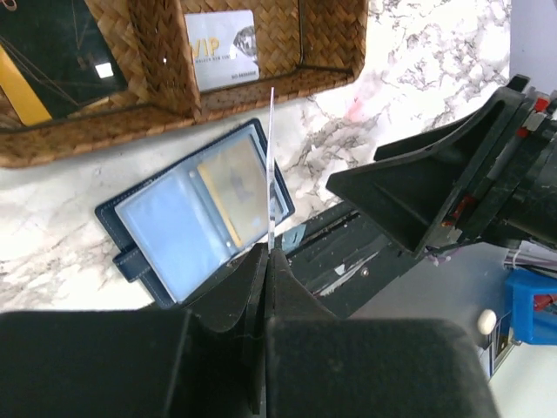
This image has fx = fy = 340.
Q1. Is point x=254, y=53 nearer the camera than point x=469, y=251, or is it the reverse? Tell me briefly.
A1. Point x=254, y=53, it seems.

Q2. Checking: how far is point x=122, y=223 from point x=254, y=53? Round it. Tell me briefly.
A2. Looks like 18 cm.

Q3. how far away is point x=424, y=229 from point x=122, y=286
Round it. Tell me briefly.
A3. Around 22 cm.

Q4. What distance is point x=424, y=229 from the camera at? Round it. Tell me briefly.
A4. Depth: 20 cm.

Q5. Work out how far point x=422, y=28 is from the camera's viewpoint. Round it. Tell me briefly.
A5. Maybe 44 cm.

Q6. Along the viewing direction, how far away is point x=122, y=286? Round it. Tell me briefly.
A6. Around 27 cm.

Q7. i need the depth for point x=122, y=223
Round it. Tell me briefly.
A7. About 25 cm from the camera.

